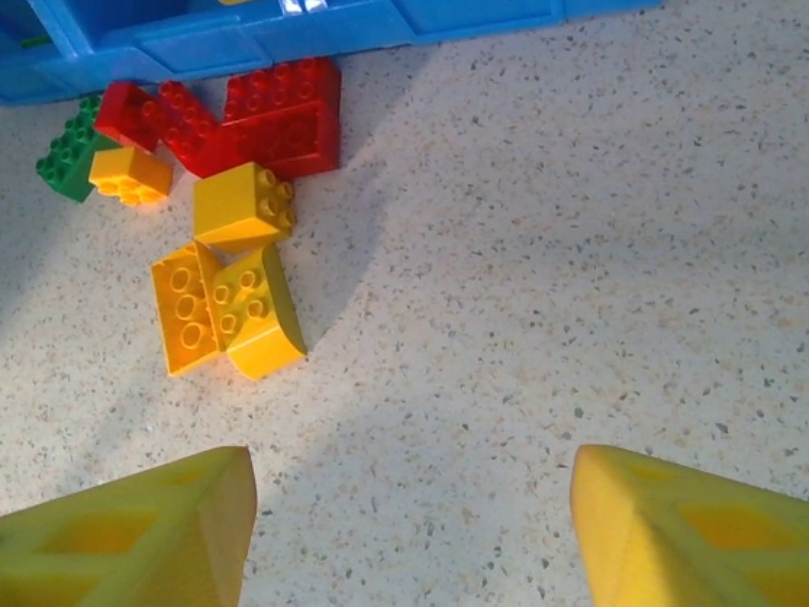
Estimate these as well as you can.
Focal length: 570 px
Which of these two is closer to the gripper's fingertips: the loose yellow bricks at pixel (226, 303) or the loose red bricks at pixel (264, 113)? loose yellow bricks
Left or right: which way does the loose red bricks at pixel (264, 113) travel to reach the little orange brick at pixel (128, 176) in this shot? left
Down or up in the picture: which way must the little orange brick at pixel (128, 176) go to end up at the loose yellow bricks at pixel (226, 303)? down
